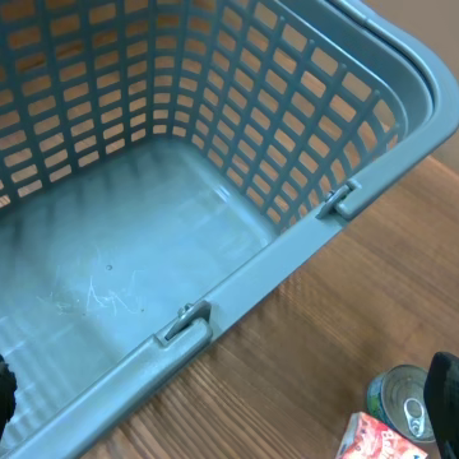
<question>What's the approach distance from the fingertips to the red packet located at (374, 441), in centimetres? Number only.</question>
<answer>19.1</answer>
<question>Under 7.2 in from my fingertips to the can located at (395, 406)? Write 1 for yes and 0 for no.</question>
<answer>0</answer>
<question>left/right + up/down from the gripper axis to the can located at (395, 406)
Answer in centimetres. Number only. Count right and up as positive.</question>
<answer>(17.6, -26.6)</answer>
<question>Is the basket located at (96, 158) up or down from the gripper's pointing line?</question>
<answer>down</answer>
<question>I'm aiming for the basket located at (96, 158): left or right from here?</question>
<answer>left</answer>
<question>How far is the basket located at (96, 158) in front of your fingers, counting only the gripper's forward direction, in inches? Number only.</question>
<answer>15.5</answer>
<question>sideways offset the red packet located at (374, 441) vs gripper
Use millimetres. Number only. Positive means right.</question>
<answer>147</answer>
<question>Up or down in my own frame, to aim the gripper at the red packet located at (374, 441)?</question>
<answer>down</answer>
